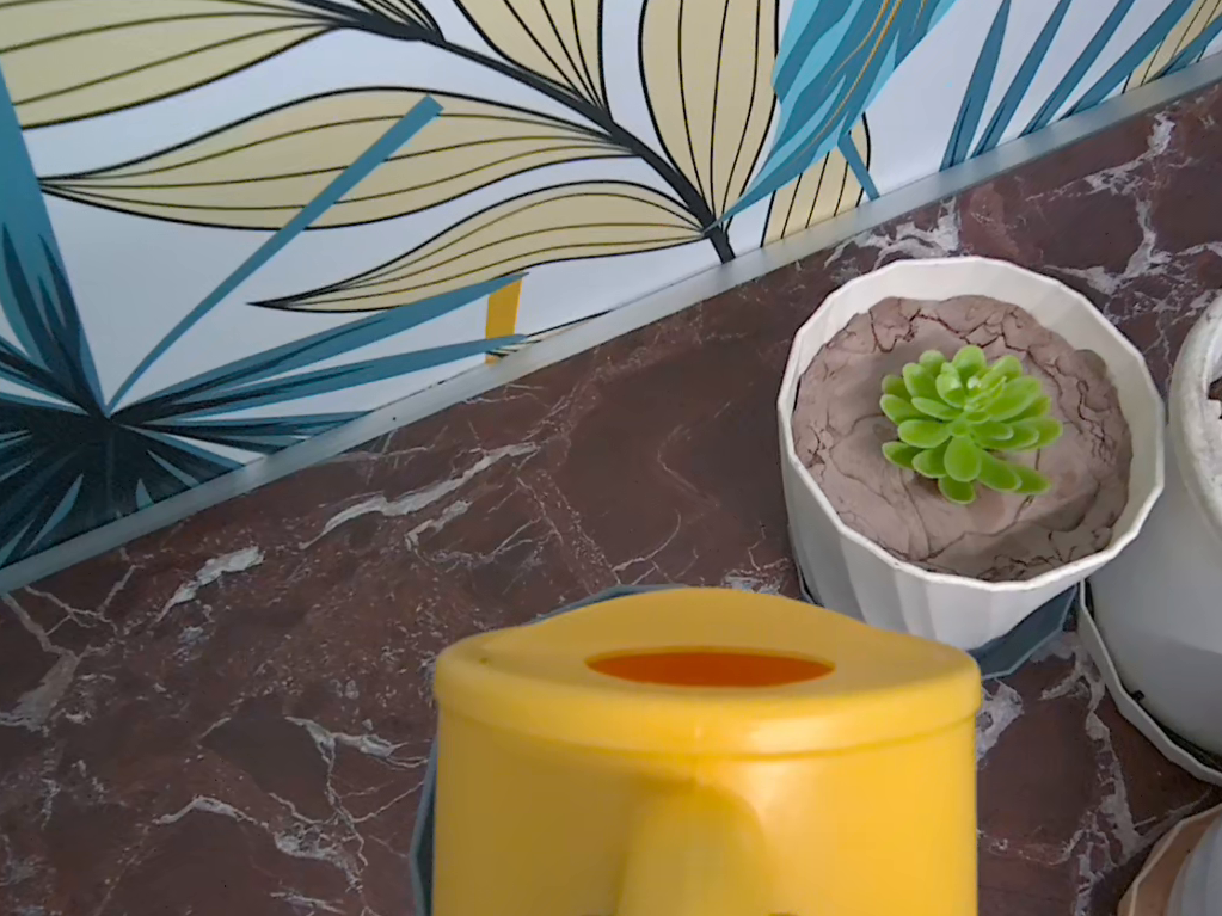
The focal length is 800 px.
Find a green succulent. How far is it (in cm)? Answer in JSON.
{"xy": [966, 411], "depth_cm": 31.1}
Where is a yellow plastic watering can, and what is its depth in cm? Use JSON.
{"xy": [704, 903], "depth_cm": 7.8}
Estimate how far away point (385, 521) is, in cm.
46.2
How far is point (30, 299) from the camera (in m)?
0.365
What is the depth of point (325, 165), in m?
0.382
